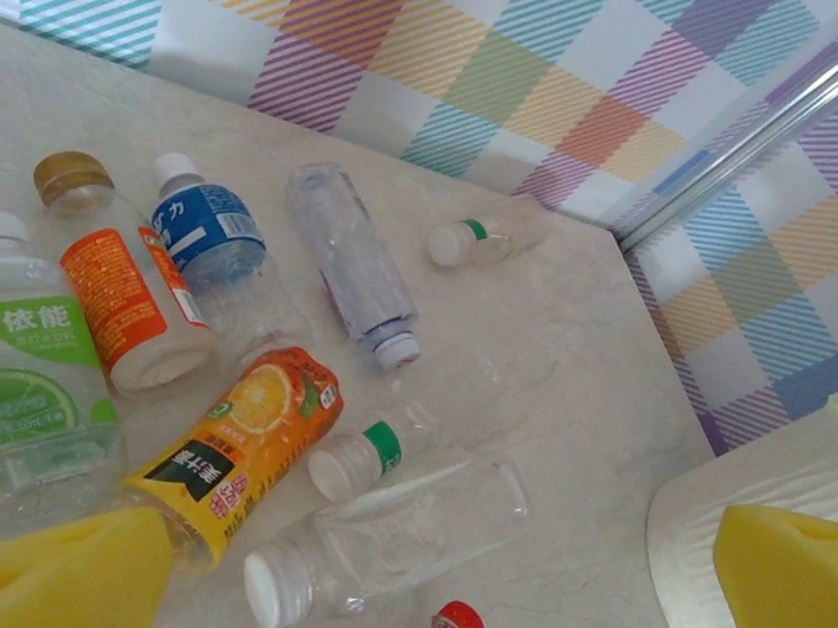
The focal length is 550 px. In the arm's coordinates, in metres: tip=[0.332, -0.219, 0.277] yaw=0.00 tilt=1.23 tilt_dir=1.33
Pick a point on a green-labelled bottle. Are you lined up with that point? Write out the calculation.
Green-labelled bottle: pixel (34, 382)
Spot straight below the gripper: below the image
Error right in the image ≈ -0.089 m
Error up in the image ≈ 0.108 m
Image right, in the arm's axes = (cos(yaw), sin(yaw)) = (cos(0.00), sin(0.00)) = (1.000, 0.000)
Image up, in the arm's axes = (-sin(yaw), cos(yaw)) = (0.000, 1.000)
Move = error right * image right + error up * image up = -0.089 * (1.000, 0.000) + 0.108 * (0.000, 1.000) = (-0.089, 0.108) m
Goal = tip + move = (0.332, -0.219) + (-0.089, 0.108) = (0.243, -0.111) m
Length of the move = sqrt((-0.089)^2 + 0.108^2) = 0.140 m
Lined up (within 0.02 m)? 0.140 >= 0.02, so no
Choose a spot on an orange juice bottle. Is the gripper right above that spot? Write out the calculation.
Orange juice bottle: pixel (236, 439)
Spot straight below the gripper: below the image
Error right in the image ≈ 0.005 m
Error up in the image ≈ 0.108 m
Image right, in the arm's axes = (cos(yaw), sin(yaw)) = (cos(0.00), sin(0.00)) = (1.000, 0.000)
Image up, in the arm's axes = (-sin(yaw), cos(yaw)) = (0.000, 1.000)
Move = error right * image right + error up * image up = 0.005 * (1.000, 0.000) + 0.108 * (0.000, 1.000) = (0.005, 0.108) m
Goal = tip + move = (0.332, -0.219) + (0.005, 0.108) = (0.337, -0.111) m
Length of the move = sqrt(0.005^2 + 0.108^2) = 0.108 m
Lined up (within 0.02 m)? 0.108 >= 0.02, so no
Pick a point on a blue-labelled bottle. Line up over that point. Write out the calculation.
Blue-labelled bottle: pixel (209, 238)
Spot straight below the gripper: below the image
Error right in the image ≈ -0.044 m
Error up in the image ≈ 0.230 m
Image right, in the arm's axes = (cos(yaw), sin(yaw)) = (cos(0.00), sin(0.00)) = (1.000, 0.000)
Image up, in the arm's axes = (-sin(yaw), cos(yaw)) = (0.000, 1.000)
Move = error right * image right + error up * image up = -0.044 * (1.000, 0.000) + 0.230 * (0.000, 1.000) = (-0.044, 0.230) m
Goal = tip + move = (0.332, -0.219) + (-0.044, 0.230) = (0.288, 0.011) m
Length of the move = sqrt((-0.044)^2 + 0.230^2) = 0.234 m
Lined up to begin with (within 0.02 m)? 0.234 >= 0.02, so no
